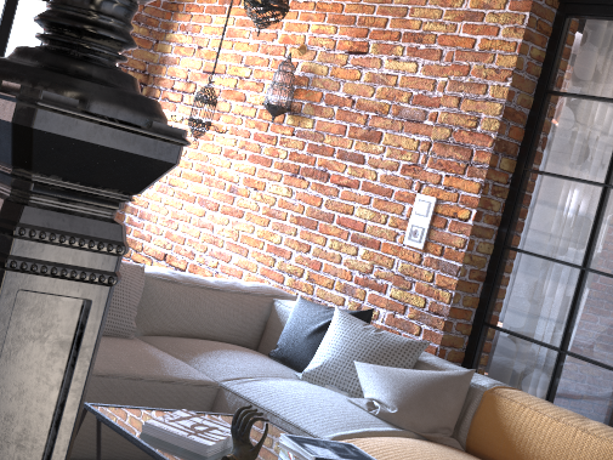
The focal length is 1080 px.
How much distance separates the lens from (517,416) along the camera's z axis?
14.2 feet

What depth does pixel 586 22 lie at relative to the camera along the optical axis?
506 centimetres

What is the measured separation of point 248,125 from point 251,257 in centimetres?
81

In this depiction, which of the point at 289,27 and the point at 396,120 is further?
the point at 289,27

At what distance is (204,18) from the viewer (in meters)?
6.86

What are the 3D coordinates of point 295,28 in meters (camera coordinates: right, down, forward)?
(-0.06, -1.17, 6.20)

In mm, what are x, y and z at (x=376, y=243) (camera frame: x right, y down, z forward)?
(349, 65, 5489)

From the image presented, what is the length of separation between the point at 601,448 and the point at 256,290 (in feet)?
6.52

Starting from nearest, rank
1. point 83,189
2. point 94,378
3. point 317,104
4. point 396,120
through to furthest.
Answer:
point 83,189 < point 94,378 < point 396,120 < point 317,104

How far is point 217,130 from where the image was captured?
21.6ft

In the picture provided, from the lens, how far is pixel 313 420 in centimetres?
414

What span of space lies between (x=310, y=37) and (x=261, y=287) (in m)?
1.51

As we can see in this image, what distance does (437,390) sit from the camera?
14.5ft

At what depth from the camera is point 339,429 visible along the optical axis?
4096 millimetres

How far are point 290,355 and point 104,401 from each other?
117 cm

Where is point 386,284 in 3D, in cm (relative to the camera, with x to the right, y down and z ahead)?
(39, 27, 540)

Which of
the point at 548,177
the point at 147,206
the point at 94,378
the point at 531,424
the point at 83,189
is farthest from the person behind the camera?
the point at 147,206

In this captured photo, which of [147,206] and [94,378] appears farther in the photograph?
[147,206]

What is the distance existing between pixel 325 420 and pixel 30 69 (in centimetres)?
327

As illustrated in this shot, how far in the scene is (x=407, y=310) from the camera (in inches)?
208

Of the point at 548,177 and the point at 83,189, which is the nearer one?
the point at 83,189

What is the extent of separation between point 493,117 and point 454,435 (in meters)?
1.51

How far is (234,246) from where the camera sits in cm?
627
